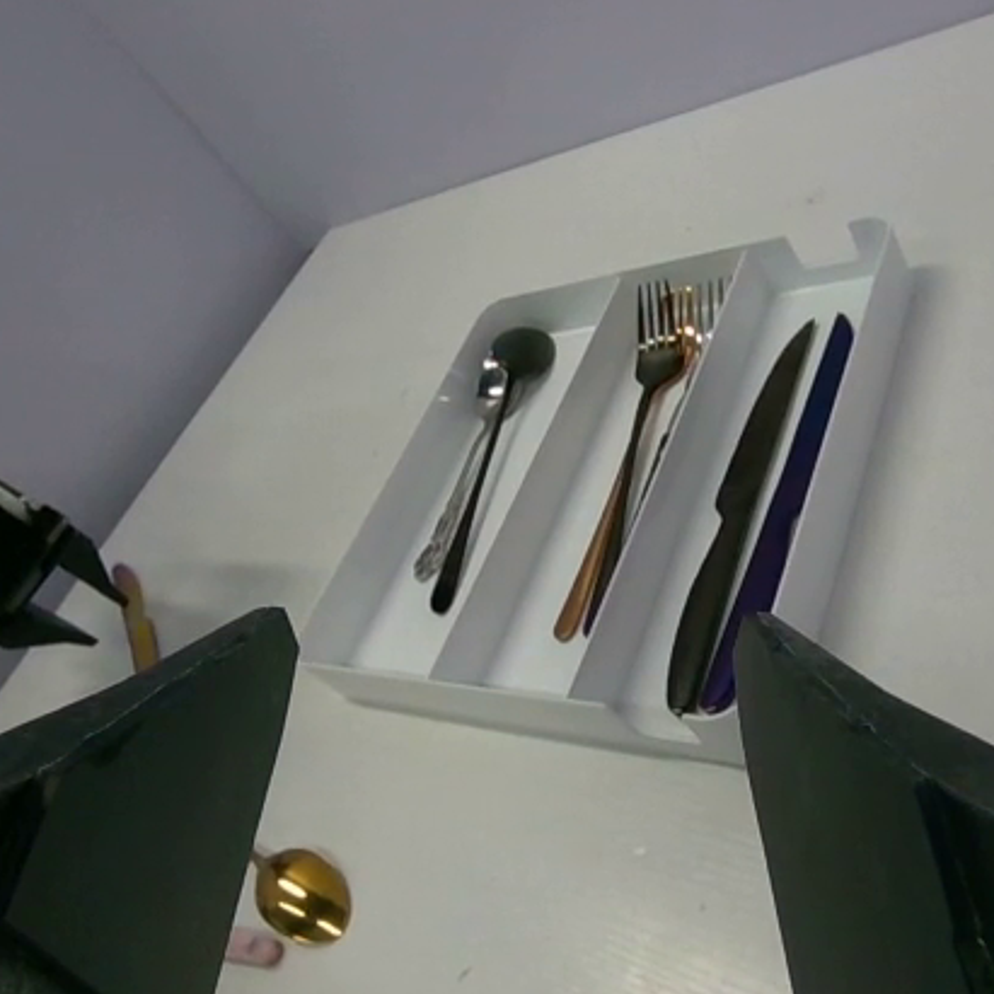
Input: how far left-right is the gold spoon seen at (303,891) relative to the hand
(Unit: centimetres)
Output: left by 10.2
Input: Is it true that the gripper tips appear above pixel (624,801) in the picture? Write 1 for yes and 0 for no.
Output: 1
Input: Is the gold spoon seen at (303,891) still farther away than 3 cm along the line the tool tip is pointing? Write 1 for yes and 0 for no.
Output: 1
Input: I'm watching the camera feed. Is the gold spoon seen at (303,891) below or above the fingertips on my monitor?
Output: below
